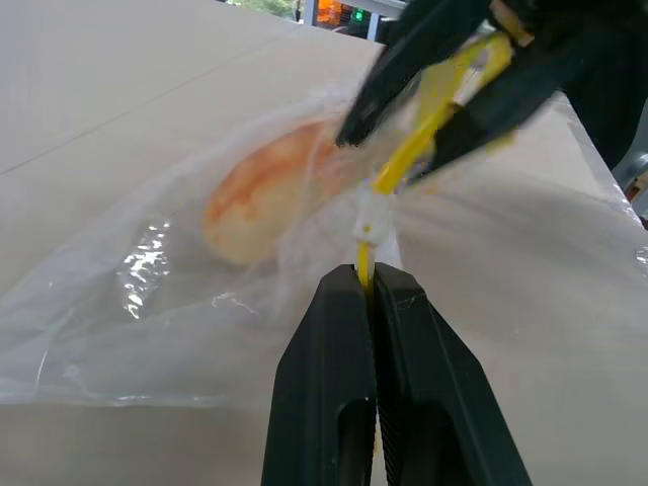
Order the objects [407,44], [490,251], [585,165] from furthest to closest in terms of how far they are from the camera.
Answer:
[585,165] → [490,251] → [407,44]

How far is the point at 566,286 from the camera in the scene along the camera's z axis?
222 mm

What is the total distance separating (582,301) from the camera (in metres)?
0.215

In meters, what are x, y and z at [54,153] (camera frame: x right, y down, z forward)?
(-0.149, -0.051, 0.218)

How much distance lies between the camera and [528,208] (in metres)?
0.281

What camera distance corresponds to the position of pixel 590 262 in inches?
9.63

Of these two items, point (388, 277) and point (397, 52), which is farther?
point (397, 52)

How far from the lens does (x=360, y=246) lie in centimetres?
9.2

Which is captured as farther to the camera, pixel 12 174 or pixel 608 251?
pixel 608 251

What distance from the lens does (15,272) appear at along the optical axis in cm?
14.8

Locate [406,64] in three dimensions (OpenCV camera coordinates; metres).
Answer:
(0.023, -0.051, 0.110)

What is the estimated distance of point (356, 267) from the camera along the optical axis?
8.9cm

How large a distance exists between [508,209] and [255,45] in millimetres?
329

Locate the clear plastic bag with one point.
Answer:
[191, 294]

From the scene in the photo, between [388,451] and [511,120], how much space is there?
3.57 inches

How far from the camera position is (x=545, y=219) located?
27.4 cm

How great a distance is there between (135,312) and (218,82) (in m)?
0.248

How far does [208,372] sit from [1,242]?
10.2 centimetres
